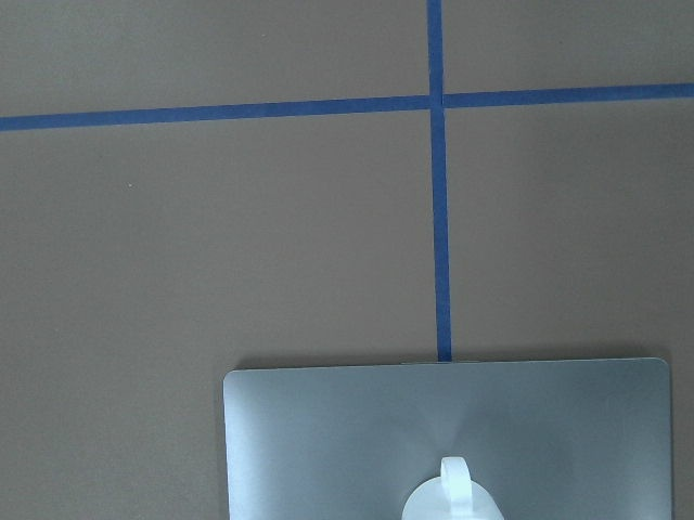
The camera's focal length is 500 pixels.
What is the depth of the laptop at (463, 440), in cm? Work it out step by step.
Real span ≈ 30.2 cm
Edge pixels: (225, 444), (670, 438)
Span in the image = √((670 − 225)² + (444 − 438)²) = 445 px
Distance = focal length × real span ÷ span in the image = 500 × 30.2 ÷ 445 = 33.9 cm
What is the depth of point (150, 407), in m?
0.365
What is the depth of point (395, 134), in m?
0.350
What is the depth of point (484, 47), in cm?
34.5
